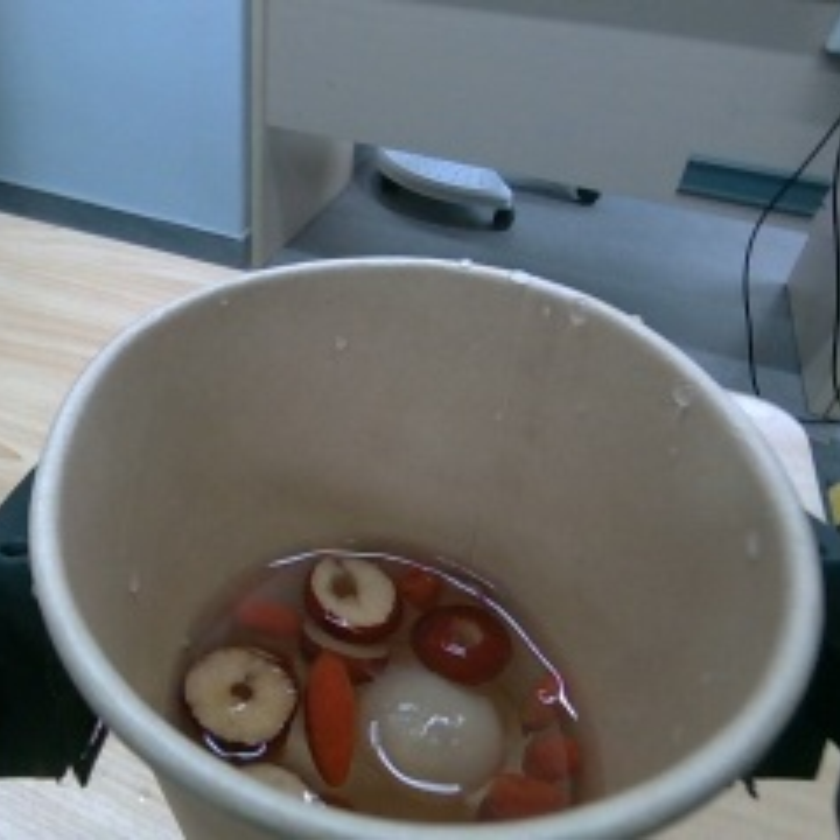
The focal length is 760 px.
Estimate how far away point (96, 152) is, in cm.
168.2
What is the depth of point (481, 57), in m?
1.285
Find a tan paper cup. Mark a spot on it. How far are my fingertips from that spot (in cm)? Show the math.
Where the fingertips would meet: pixel (369, 477), depth ≈ 11.2 cm
Tan paper cup: pixel (386, 400), depth ≈ 11.6 cm
Forward = object depth - fingertip depth = 11.6 - 11.2 = 0.4 cm
Right of the fingertips ≈ 0.3 cm
Down from the fingertips ≈ -1.1 cm
Total distance = √(forward² + right² + down²) = √(0.4² + 0.3² + (-1.1)²) = 1.2 cm
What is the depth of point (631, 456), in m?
0.092
